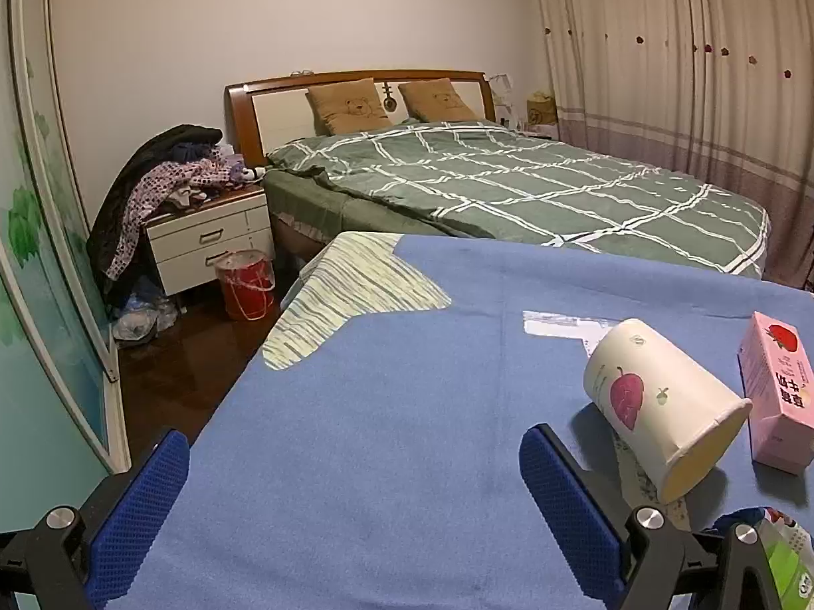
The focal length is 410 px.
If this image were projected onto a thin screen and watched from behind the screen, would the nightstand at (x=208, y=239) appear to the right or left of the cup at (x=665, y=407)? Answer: Right
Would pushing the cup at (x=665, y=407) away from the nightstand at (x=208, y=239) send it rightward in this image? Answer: Yes
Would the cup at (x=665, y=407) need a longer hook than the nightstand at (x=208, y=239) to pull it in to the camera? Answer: No
